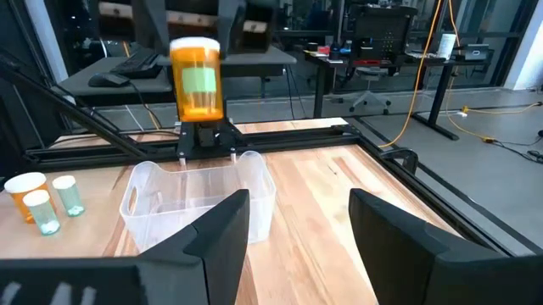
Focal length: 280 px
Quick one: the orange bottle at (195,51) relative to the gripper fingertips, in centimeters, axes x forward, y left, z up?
11.9, 7.9, 10.3
